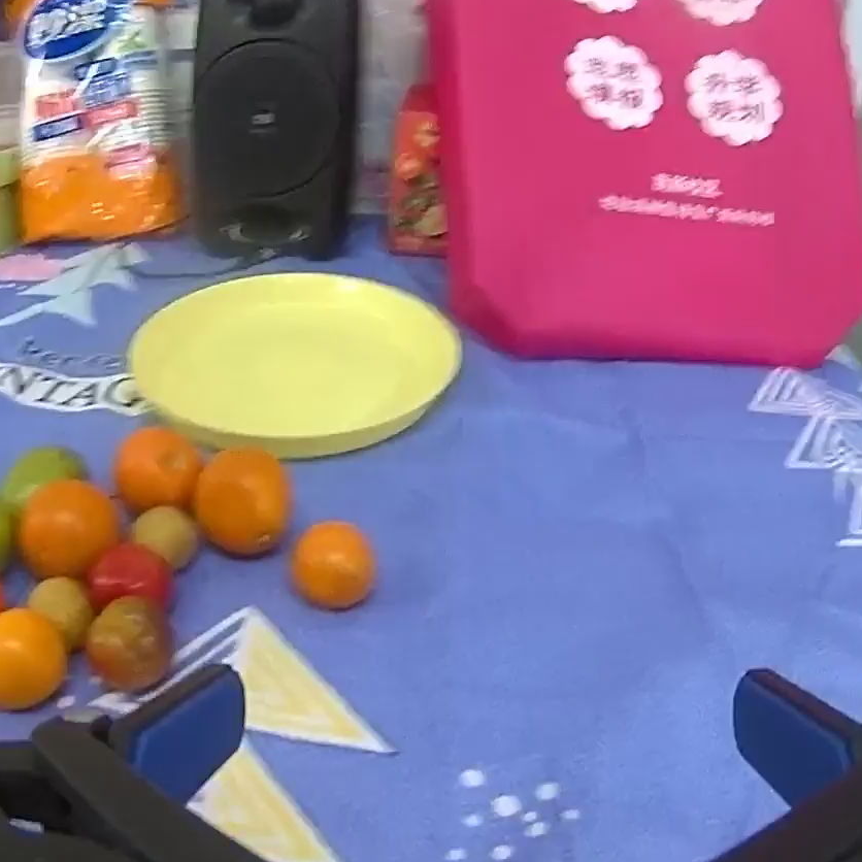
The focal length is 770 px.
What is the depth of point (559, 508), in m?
0.35
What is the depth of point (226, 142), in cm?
50.7
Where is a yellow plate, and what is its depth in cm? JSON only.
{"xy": [291, 365], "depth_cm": 43.0}
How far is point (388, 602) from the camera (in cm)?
28.6
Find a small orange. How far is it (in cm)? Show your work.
Position in the image: (245, 500)
Edges: (242, 449), (242, 556)
Span in pixels = 556 - 449 = 107 px
True span ≈ 4.3 cm
Depth = focal length × true span / span in pixels = 770 × 4.3 / 107 = 30.9 cm
